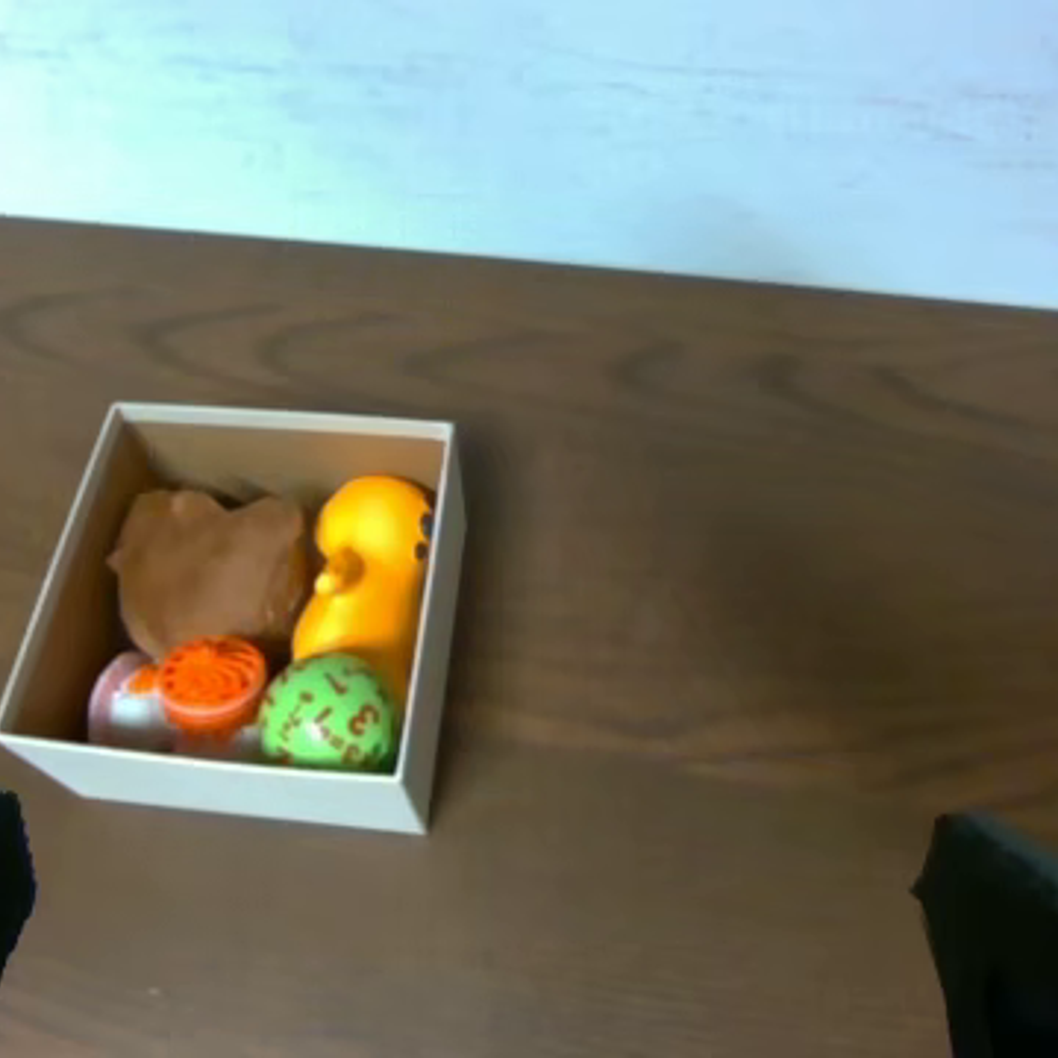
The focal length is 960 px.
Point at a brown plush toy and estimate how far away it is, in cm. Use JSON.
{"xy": [204, 559], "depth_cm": 48.5}
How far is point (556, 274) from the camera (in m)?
0.679
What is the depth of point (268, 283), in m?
0.689
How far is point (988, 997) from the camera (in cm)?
8.5
